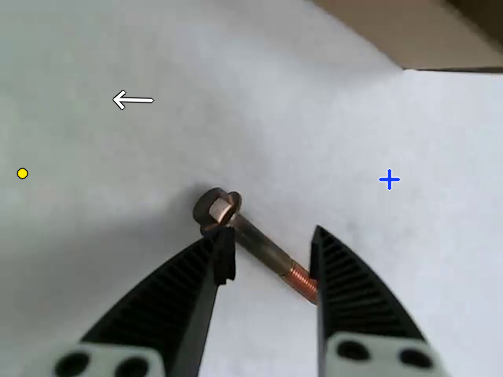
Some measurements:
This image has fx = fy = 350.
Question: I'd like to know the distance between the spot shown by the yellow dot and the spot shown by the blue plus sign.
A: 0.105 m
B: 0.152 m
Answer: B

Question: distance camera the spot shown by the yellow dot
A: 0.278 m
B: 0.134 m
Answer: B

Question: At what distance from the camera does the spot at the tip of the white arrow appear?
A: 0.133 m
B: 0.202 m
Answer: A

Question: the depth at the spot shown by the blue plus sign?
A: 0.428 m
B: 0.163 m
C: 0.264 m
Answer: B

